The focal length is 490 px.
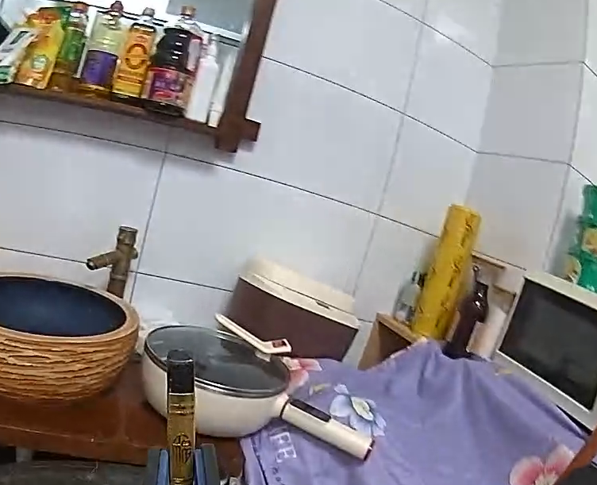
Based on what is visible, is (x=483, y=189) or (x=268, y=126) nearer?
(x=268, y=126)

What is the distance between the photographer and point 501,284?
117.7 cm

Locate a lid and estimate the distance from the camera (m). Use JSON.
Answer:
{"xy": [217, 379], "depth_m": 0.792}

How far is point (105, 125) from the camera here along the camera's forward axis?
104.5cm

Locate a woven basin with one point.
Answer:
(39, 331)

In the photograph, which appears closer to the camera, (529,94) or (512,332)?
(512,332)

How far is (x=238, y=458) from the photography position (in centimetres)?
79.7

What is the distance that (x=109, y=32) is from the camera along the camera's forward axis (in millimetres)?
946

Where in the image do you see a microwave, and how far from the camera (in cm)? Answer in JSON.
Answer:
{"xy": [573, 348], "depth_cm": 91.2}

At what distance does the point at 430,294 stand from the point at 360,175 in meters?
0.365

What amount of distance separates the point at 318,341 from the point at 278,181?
16.40 inches

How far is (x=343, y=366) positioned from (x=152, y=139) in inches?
26.68

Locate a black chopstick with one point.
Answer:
(180, 403)

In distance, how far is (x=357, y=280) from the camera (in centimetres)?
137.3

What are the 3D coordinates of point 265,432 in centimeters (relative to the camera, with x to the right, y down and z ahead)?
(-5.4, 35.2, 86.2)

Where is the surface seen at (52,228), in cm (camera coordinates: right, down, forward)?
(-56.4, -4.8, 103.3)

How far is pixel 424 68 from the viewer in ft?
4.391

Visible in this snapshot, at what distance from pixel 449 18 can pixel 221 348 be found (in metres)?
1.185

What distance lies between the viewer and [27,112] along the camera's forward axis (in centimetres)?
96.8

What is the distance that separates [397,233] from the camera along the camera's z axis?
139.5 cm

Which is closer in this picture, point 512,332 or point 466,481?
point 466,481
